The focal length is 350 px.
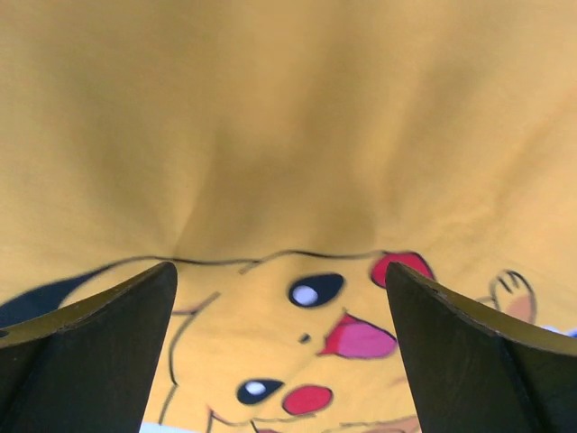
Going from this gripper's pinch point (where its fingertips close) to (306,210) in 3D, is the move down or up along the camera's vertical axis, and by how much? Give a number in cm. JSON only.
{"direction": "up", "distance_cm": 2.4}

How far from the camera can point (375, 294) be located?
185 millimetres

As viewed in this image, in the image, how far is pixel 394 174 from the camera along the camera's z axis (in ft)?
0.481

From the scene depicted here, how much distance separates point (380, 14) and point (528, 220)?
0.411ft

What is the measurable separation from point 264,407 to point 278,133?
0.187 meters

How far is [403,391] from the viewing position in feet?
0.823

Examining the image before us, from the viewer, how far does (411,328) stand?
0.120 m

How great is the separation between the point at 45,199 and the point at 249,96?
0.085m

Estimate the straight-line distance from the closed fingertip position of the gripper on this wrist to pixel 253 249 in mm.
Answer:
16

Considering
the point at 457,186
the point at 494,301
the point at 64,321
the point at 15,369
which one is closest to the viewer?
the point at 15,369

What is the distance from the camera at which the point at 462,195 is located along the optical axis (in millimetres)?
158

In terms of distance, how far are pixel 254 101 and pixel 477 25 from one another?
82 millimetres

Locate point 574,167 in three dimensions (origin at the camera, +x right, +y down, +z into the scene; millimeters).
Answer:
(133, -24, 161)

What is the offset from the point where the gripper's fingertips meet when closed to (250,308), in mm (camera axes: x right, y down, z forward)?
(-15, 24, 27)

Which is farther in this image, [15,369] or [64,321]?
[64,321]

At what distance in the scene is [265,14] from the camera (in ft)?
0.358

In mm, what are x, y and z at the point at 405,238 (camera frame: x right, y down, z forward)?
(55, 9, 167)

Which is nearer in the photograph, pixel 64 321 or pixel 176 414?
pixel 64 321

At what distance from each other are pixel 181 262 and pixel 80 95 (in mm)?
76

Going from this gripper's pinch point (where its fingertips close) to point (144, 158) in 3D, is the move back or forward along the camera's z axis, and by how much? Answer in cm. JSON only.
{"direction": "back", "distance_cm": 2.1}

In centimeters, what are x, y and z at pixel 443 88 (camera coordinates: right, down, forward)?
(5.8, -4.9, 13.1)

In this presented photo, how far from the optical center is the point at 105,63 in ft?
0.359

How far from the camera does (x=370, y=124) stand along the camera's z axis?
134 mm

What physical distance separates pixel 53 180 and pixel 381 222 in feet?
0.434

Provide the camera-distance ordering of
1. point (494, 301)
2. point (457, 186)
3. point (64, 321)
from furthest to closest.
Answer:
point (494, 301) → point (457, 186) → point (64, 321)

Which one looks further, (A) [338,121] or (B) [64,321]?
(A) [338,121]

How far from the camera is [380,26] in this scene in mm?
117
